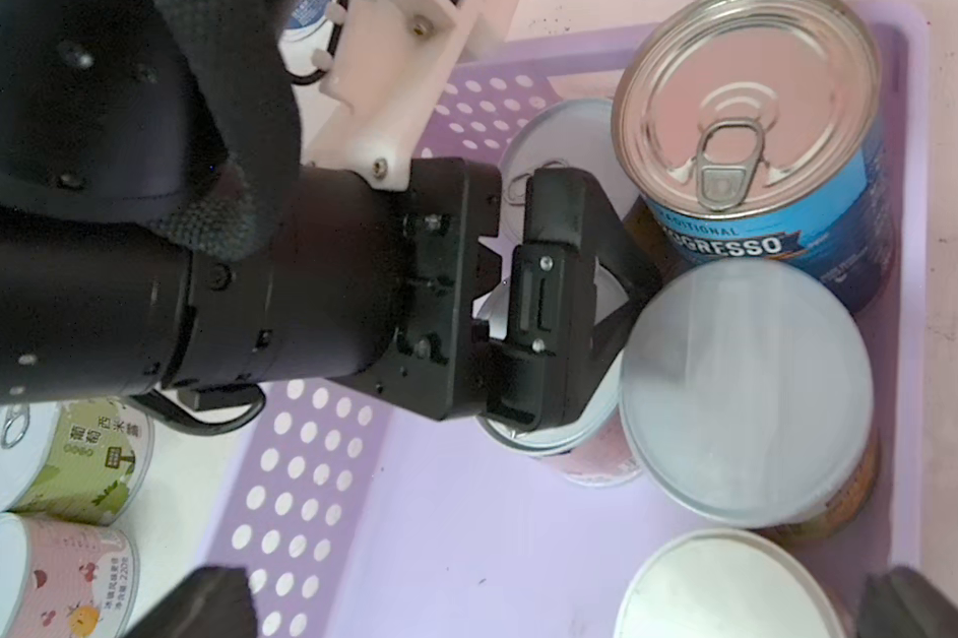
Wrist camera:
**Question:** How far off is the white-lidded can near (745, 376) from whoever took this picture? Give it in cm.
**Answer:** 20.9 cm.

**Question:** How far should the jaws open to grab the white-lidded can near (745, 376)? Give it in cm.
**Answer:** 7.7 cm.

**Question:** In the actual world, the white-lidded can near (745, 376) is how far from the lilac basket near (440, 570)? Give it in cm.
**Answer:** 18.9 cm.

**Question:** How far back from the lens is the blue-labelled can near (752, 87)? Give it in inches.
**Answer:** 9.0 in.

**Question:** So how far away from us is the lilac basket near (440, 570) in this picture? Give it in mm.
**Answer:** 317 mm.

